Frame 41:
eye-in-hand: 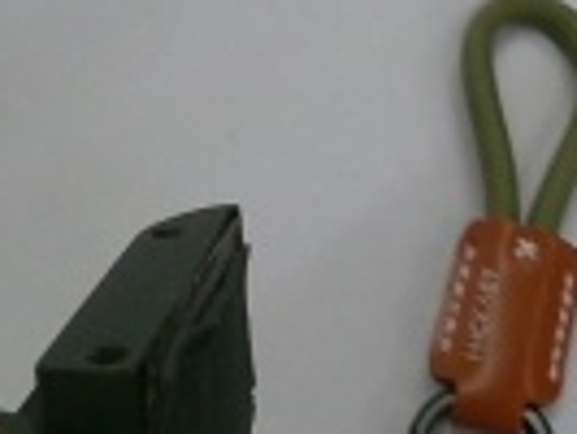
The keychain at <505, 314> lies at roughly 0.17 m from the camera.
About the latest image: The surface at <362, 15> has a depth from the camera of 0.22 m.
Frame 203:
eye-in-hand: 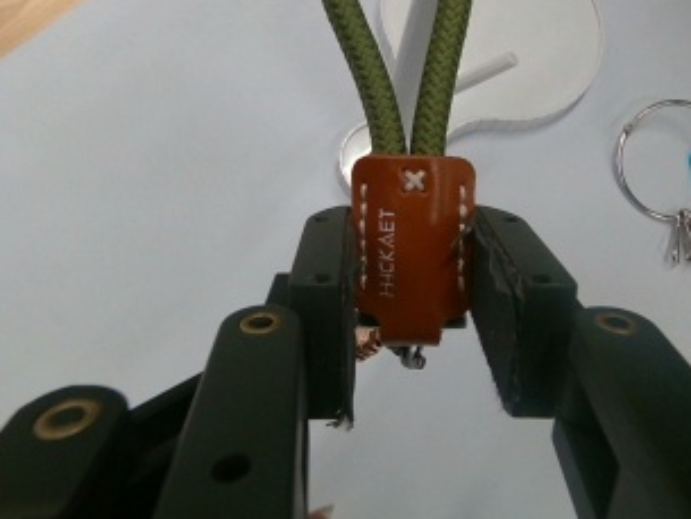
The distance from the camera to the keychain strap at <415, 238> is 0.10 m.
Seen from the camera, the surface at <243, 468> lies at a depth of 0.05 m.
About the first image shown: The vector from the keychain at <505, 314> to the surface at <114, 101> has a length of 0.09 m.
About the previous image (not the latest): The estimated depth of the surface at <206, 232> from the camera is 0.11 m.
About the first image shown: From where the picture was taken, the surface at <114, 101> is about 0.21 m away.
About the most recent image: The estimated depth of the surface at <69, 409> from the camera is 0.06 m.
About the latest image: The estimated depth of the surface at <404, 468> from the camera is 0.29 m.
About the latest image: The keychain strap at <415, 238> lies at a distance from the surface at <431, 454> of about 0.23 m.
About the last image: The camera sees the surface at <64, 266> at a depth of 0.30 m.
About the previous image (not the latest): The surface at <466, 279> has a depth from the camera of 0.18 m.
